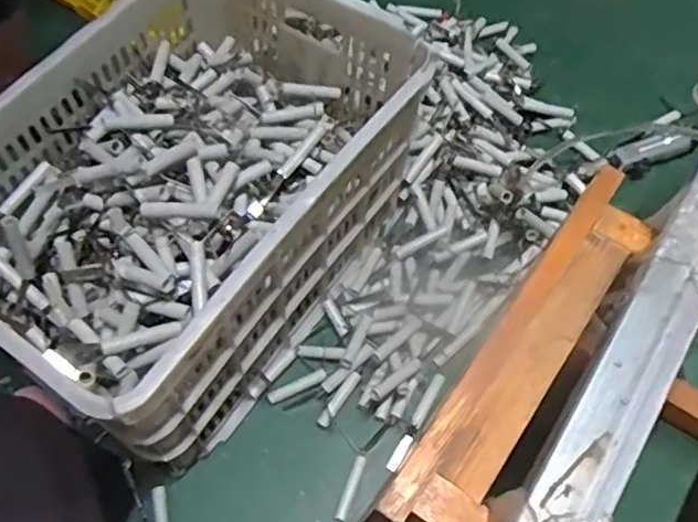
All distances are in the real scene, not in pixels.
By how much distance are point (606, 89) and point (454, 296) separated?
20.93 inches

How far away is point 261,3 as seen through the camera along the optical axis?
88.9 cm

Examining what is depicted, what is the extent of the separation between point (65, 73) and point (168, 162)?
0.196 m

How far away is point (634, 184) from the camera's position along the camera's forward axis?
1036 mm

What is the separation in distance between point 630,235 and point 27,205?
64.1cm

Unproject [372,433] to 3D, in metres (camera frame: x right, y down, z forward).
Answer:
(0.029, 0.211, 0.793)

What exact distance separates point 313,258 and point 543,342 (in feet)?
0.947

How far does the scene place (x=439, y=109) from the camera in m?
0.976

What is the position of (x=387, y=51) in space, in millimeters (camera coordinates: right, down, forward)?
(44, -247, 786)

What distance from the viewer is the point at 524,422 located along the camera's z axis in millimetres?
540

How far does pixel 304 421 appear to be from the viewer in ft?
2.621

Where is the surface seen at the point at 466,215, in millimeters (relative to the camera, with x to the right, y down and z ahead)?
(168, -64, 956)

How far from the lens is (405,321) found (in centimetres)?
82.6

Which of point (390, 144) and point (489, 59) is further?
point (489, 59)

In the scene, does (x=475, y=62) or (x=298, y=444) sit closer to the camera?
(x=298, y=444)

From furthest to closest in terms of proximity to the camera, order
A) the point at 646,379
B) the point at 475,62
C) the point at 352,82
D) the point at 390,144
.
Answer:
1. the point at 475,62
2. the point at 352,82
3. the point at 390,144
4. the point at 646,379

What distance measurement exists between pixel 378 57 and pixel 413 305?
30.7 centimetres

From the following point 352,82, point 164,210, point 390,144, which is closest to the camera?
point 164,210

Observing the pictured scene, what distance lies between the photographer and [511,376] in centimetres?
55.9

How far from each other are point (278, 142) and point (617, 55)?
705 millimetres

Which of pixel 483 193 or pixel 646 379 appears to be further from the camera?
pixel 483 193

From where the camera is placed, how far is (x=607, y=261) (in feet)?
2.058

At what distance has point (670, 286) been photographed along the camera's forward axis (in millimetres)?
562
